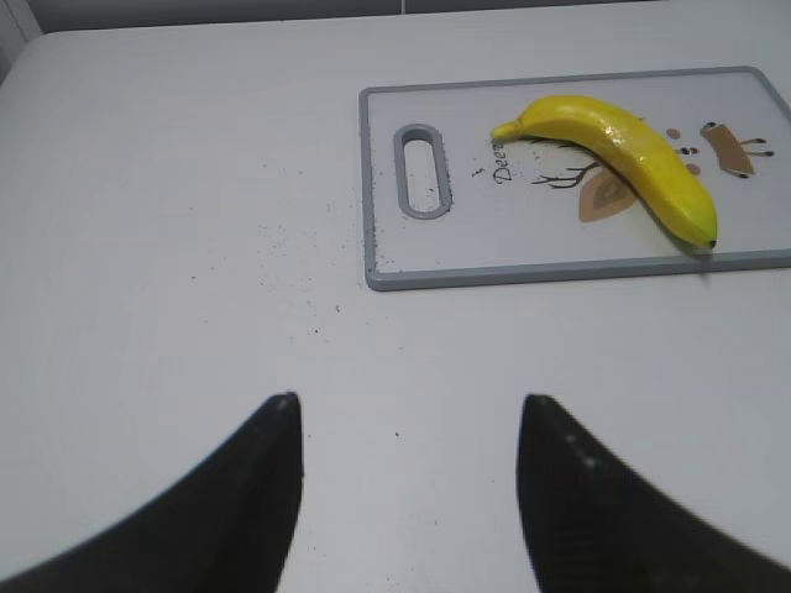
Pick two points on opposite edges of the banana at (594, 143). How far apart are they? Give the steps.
Real size ≈ 16.3 cm
Edge pixels: (528, 108), (715, 207)
Size in the image = √((715 - 528)² + (207 - 108)²) = 212 px
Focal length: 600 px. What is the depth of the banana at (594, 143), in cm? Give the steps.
Distance = focal length × real size / size in the image = 600 × 16.3 / 212 = 46.1 cm
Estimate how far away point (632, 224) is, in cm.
44.1
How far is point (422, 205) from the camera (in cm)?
46.8
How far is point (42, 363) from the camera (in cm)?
39.6
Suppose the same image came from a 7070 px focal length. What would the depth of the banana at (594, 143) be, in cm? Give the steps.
Distance = focal length × real size / size in the image = 7070 × 16.3 / 212 = 543.6 cm
